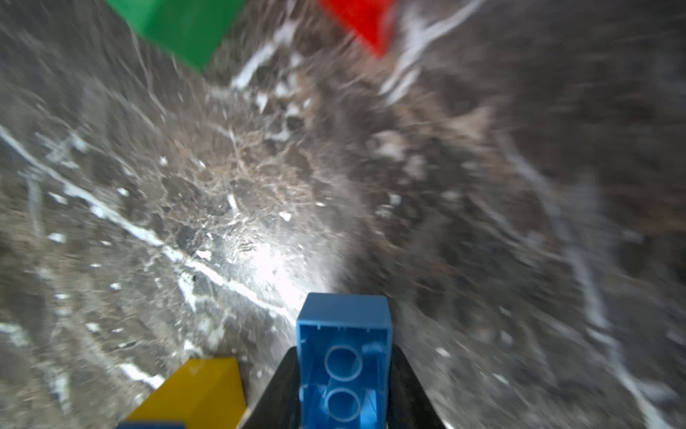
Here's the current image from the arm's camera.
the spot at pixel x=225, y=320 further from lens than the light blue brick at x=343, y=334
yes
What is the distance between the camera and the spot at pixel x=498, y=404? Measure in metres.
Along the camera's viewing axis, the spot at pixel x=498, y=404 is 0.119m out.
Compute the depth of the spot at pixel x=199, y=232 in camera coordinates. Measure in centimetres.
From where the picture was taken, the spot at pixel x=199, y=232 is about 13.0cm away.
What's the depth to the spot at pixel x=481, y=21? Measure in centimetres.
The spot at pixel x=481, y=21 sits 9.7cm from the camera.
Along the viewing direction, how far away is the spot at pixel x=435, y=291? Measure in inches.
The spot at pixel x=435, y=291 sits 4.5in from the camera.
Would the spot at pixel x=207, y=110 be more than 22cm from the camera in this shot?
no
